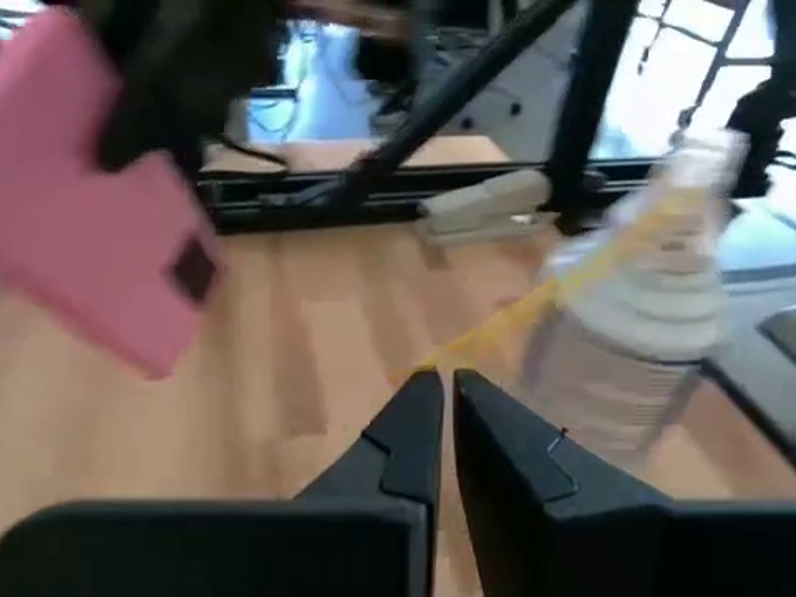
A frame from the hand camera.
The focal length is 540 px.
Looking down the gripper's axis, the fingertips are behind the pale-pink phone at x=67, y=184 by 7.2 centimeters.
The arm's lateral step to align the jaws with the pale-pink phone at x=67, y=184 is 11.5 centimeters to the left.
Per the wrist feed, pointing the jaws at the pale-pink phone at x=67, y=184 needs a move up.
